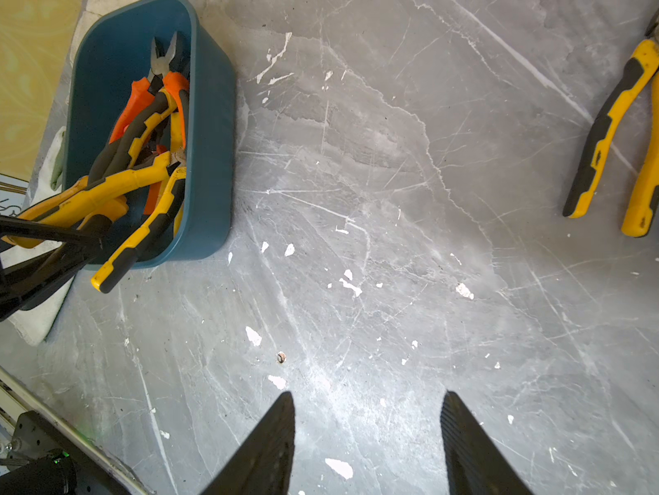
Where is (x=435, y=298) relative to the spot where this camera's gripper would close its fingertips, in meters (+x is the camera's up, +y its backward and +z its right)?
(0.011, -0.131, 0.079)

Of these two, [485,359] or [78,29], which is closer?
[485,359]

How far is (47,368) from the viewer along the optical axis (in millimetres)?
398

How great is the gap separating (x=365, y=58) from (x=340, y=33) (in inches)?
1.57

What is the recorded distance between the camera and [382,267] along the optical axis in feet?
0.80

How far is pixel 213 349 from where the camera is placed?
0.30m

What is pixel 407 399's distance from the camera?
22.6 cm

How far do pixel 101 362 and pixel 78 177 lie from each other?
20.1 centimetres

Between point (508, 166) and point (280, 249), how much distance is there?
0.711 ft

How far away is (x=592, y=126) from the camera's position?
0.19m

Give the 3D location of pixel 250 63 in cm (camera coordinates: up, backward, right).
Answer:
(19.0, -32.1, -8.5)

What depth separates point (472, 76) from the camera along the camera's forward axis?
0.754ft

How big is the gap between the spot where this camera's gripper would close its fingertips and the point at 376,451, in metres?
0.18

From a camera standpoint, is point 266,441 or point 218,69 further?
point 218,69

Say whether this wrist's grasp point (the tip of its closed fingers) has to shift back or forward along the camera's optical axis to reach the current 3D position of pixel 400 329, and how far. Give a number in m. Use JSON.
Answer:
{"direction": "forward", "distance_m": 0.140}

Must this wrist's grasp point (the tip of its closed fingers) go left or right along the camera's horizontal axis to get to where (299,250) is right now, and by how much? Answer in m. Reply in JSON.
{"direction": "left", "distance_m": 0.039}

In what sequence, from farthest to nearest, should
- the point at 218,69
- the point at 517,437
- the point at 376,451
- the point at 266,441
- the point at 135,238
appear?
the point at 218,69 > the point at 135,238 > the point at 376,451 > the point at 517,437 > the point at 266,441

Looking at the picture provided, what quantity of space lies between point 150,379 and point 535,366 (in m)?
0.38

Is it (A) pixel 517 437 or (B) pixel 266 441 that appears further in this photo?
(A) pixel 517 437

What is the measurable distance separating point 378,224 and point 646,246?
19.7 centimetres

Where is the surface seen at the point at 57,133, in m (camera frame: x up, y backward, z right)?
(0.148, -0.438, -0.376)

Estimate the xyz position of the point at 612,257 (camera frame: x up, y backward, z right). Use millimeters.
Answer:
(-7, -181, 208)

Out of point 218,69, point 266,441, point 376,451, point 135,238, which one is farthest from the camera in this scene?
point 218,69

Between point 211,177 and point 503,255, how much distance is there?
0.863ft

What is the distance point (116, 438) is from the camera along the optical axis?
1.130ft

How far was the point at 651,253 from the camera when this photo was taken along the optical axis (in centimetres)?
17.2

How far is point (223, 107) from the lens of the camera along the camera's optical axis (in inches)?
11.54
